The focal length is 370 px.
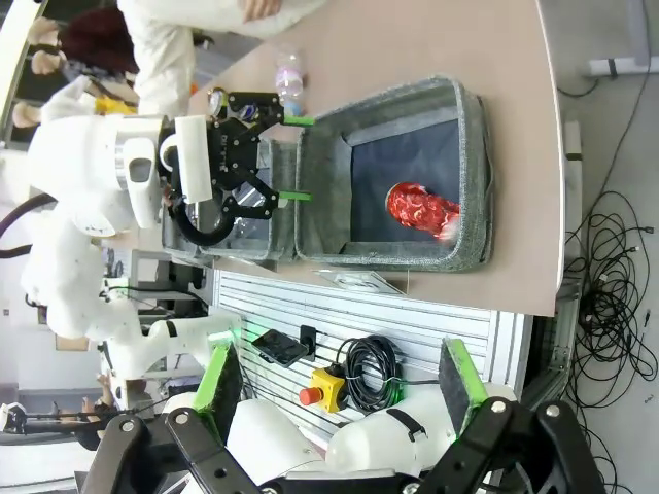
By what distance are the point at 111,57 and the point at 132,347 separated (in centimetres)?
158.7

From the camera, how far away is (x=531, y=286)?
391 millimetres

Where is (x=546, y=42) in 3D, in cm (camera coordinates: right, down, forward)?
(27.5, -27.1, 36.4)

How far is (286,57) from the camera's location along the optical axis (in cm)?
75.0

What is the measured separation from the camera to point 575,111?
3.409 feet

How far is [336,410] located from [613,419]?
972 millimetres

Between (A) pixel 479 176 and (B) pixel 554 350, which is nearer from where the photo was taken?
(A) pixel 479 176

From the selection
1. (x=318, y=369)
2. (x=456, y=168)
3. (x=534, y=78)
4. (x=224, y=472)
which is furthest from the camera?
(x=318, y=369)

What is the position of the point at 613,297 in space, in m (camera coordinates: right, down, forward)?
(0.903, 0.136, 0.947)

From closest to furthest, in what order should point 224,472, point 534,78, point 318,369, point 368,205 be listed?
1. point 224,472
2. point 534,78
3. point 368,205
4. point 318,369

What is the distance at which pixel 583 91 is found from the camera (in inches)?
39.55

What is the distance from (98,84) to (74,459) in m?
3.279

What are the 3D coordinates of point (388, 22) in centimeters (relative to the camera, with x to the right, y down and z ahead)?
(10.0, -39.9, 54.7)

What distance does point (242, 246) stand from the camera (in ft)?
2.714

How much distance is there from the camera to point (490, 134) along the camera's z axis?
16.87 inches

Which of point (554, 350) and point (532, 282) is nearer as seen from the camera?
point (532, 282)

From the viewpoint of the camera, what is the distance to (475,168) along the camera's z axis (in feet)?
1.277

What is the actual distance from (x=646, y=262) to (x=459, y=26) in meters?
0.978

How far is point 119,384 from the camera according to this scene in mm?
2154

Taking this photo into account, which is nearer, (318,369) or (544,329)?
(318,369)

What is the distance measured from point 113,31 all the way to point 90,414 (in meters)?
2.530

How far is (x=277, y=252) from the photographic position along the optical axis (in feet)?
2.152

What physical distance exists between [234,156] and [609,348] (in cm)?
122.4
